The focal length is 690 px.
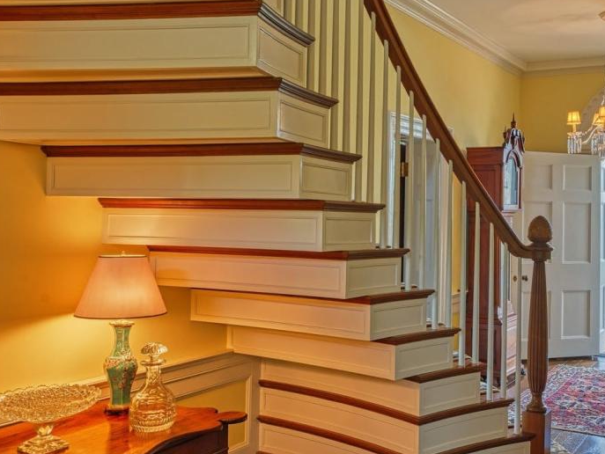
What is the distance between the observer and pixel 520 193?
20.8 ft

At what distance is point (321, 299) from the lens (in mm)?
2928

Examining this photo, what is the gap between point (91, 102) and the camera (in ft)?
7.53

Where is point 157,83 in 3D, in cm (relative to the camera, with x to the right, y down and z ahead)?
(-45, -46, 218)

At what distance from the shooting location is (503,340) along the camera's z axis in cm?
314

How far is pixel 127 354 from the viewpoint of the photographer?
268 cm

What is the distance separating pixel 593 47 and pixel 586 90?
2.02 ft

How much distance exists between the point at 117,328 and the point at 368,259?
990 mm

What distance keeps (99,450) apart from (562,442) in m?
3.15

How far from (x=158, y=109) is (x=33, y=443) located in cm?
112

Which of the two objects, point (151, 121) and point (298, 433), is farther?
point (298, 433)

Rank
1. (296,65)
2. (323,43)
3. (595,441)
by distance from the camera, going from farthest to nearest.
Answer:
(595,441), (323,43), (296,65)

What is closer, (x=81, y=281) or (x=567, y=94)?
(x=81, y=281)

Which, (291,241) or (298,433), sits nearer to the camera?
(291,241)

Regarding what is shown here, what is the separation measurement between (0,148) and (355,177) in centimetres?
141

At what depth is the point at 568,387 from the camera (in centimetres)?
567

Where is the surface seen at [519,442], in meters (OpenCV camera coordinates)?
(1.05, 1.04, 3.31)

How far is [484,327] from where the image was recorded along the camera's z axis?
18.7ft

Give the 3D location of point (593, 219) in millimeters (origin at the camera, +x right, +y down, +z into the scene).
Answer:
(2941, -75, 6731)

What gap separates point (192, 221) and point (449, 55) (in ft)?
12.1

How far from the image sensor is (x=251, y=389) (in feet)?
12.0

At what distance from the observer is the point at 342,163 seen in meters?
2.53

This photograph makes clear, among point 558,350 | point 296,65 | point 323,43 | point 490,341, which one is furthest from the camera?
point 558,350
